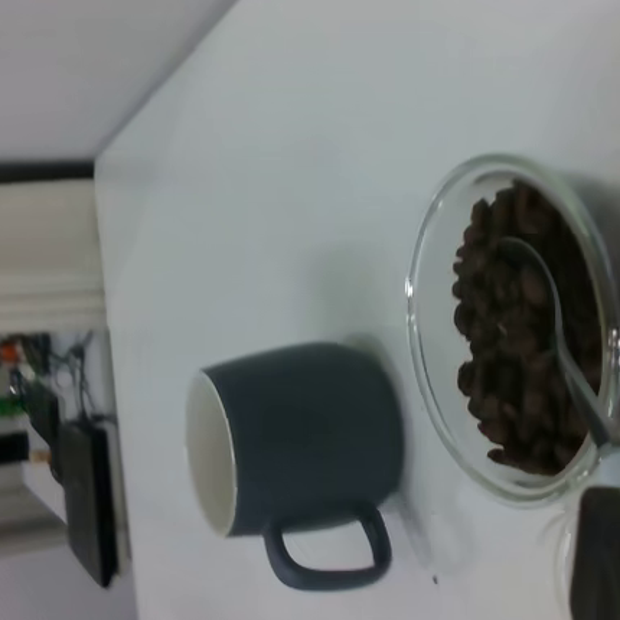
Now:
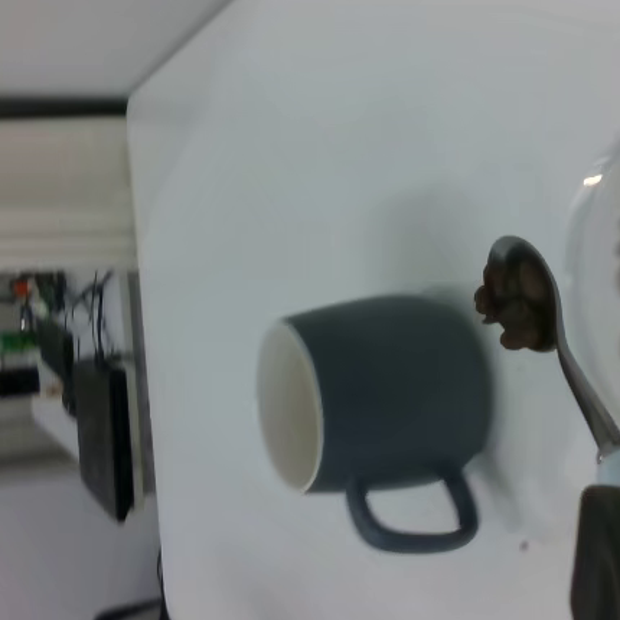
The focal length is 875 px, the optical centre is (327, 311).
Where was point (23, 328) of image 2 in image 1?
[13, 392]
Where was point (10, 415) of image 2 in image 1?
[3, 483]
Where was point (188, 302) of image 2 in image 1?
[151, 360]
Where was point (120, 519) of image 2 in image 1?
[105, 584]
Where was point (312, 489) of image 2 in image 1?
[231, 533]
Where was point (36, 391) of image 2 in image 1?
[26, 457]
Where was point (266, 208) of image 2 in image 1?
[212, 267]
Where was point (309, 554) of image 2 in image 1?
[261, 603]
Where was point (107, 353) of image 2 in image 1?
[89, 415]
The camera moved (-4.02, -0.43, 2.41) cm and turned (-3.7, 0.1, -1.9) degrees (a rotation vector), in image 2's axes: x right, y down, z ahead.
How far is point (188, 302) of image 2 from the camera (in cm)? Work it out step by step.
Match in image 1: (151, 360)
Lens distortion: small
With the camera's turn undone = (151, 360) rotated by (3.7, -0.1, 1.9) degrees = (149, 298)
Parallax in x = 149 - 188 = -39 px
Pixels from centre = 149 - 327 = -178 px
Depth = (focal length * move right - pixels from centre * move ahead) / parallax = (875 * (-4.02) - (-178) * 2.41) / (-39) = (-3517.5 - (-428.98)) / (-39) = -3088.52 / (-39) = 79.2 cm
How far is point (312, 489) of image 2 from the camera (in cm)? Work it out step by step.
Match in image 1: (231, 533)
Lens distortion: small
With the camera's turn undone = (231, 533) rotated by (3.7, -0.1, 1.9) degrees = (225, 471)
Parallax in x = 225 - 312 = -87 px
Pixels from centre = 225 - 327 = -102 px
Depth = (focal length * move right - pixels from centre * move ahead) / parallax = (875 * (-4.02) - (-102) * 2.41) / (-87) = (-3517.5 - (-245.82)) / (-87) = -3271.68 / (-87) = 37.6 cm
